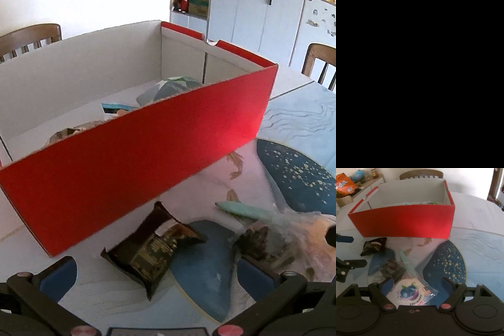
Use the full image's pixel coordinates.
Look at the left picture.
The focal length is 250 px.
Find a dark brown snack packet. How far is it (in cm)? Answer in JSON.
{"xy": [153, 250], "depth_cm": 18.0}
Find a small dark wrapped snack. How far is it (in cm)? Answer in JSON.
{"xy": [259, 246], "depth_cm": 18.2}
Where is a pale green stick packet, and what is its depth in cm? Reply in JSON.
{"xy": [246, 210], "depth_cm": 22.6}
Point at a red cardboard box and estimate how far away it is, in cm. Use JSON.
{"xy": [133, 163], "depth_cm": 18.5}
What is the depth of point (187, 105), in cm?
17.5
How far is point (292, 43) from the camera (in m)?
1.553
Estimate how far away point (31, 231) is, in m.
0.165
